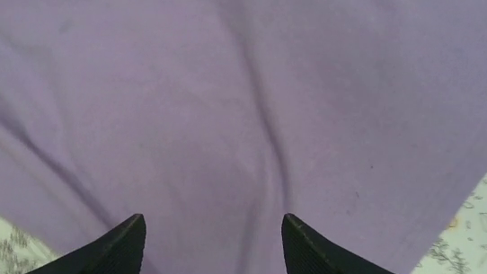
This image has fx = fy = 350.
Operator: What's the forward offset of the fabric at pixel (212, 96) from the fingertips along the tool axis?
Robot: Close to 13.1 centimetres.
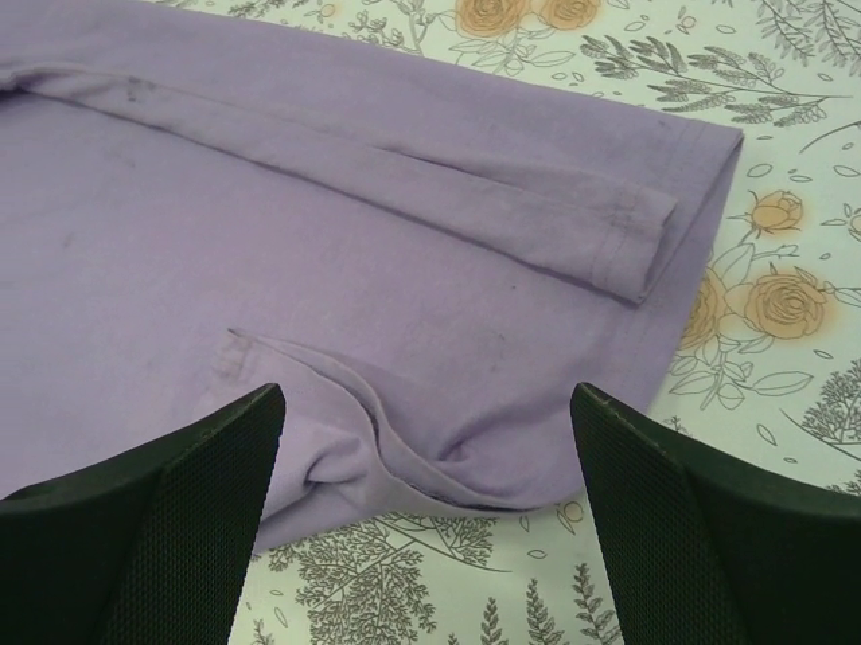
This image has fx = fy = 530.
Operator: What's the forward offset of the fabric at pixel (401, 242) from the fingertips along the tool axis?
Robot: Close to 11.0 centimetres.
